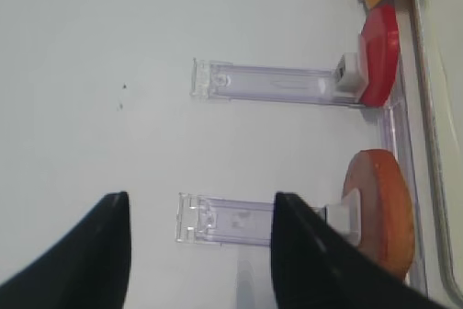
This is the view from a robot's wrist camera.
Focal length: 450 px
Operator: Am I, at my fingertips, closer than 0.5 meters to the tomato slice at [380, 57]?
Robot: yes
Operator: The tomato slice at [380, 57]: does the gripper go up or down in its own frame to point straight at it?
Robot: down
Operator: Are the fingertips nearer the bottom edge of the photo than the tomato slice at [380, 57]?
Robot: yes
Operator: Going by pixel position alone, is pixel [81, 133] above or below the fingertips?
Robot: above
